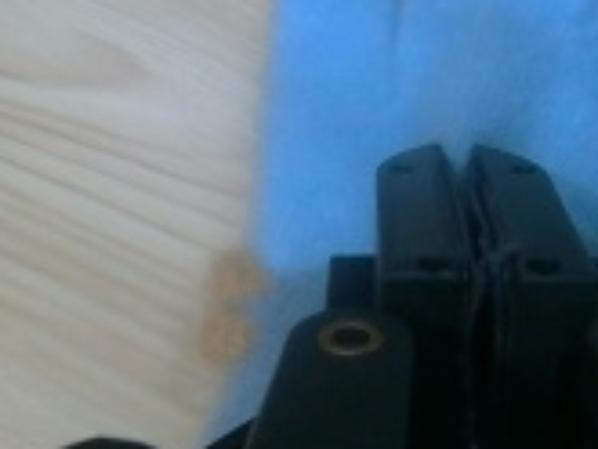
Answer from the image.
The camera's distance to the spot at (186,190) comes out to 14 cm.
The blue glove at (570,19) sits 14 cm from the camera.
From the viewpoint of this photo, the spot at (88,74) is 15 cm away.
Along the camera's viewing axis, the spot at (498,81) is 13 cm out.
The z-distance from the camera to the spot at (106,211) is 14 cm.
Of the spot at (110,92) and the spot at (578,88), the one nearer the lens is the spot at (578,88).
The blue glove at (570,19) and the spot at (106,407) are 10 cm apart.
The spot at (106,407) has a depth from the camera of 13 cm.
